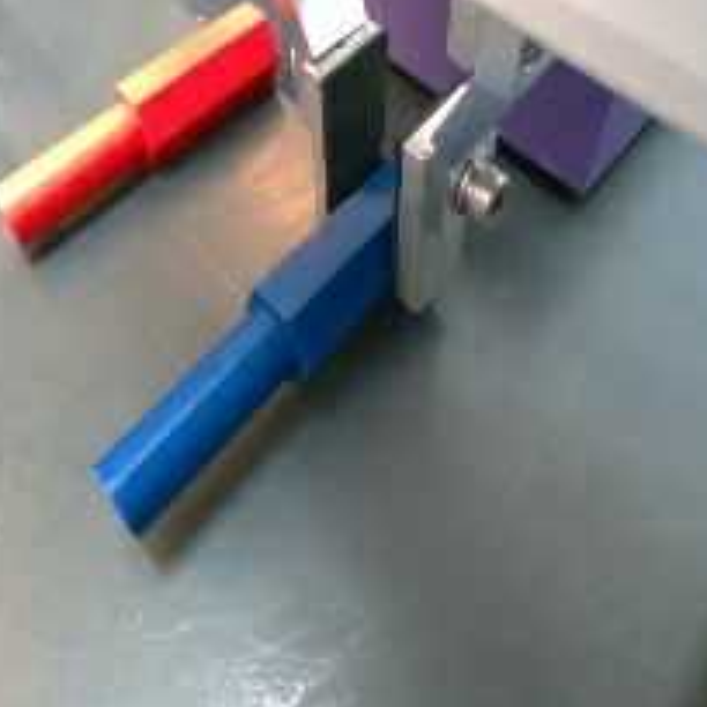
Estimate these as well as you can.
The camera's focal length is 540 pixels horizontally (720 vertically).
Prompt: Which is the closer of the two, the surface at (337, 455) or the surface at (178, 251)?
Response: The surface at (337, 455)

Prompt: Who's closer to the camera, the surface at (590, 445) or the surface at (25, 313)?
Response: The surface at (590, 445)

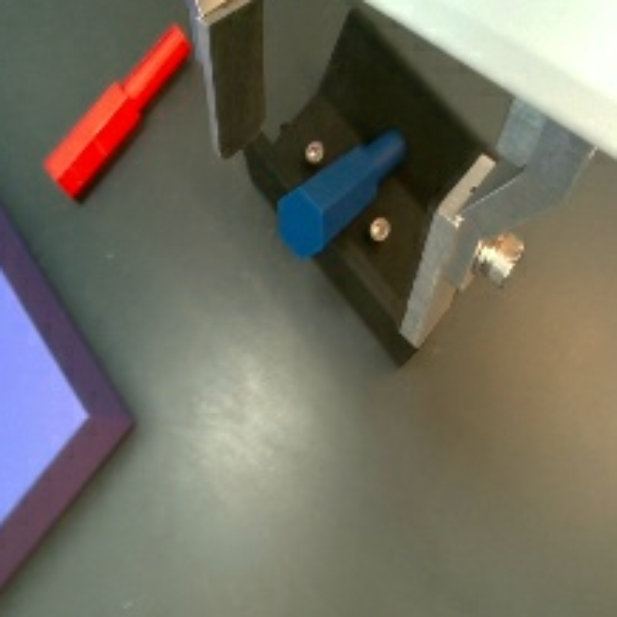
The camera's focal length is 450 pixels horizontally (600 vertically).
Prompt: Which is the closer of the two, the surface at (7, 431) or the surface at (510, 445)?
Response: The surface at (7, 431)

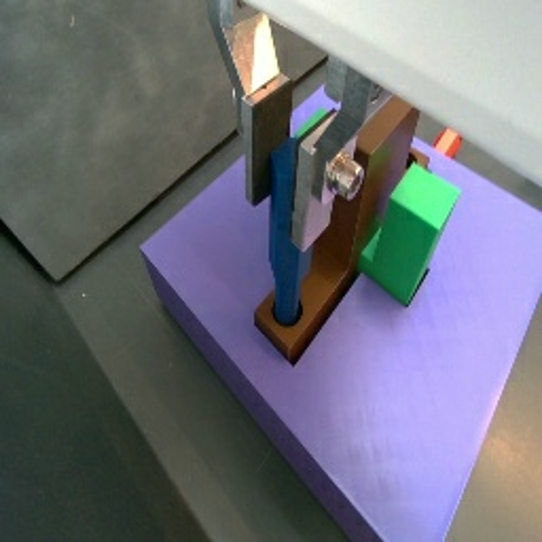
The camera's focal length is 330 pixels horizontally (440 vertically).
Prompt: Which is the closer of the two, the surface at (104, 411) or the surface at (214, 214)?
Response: The surface at (104, 411)

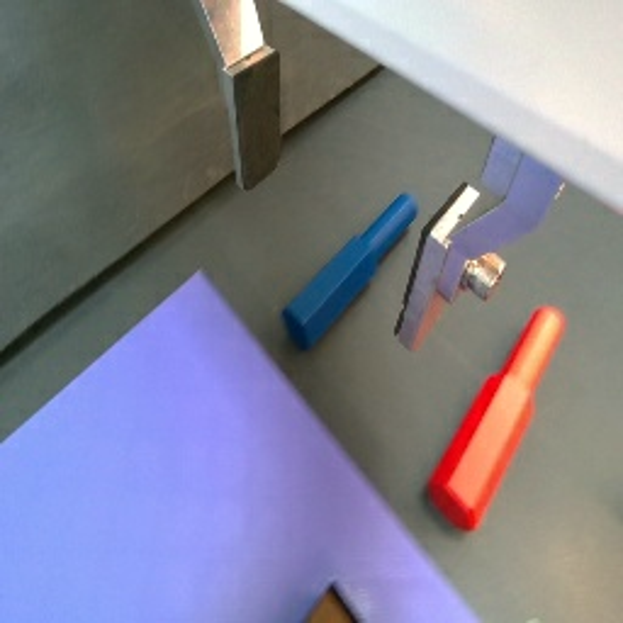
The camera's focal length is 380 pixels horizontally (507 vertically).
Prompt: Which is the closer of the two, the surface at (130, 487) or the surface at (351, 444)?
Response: The surface at (130, 487)

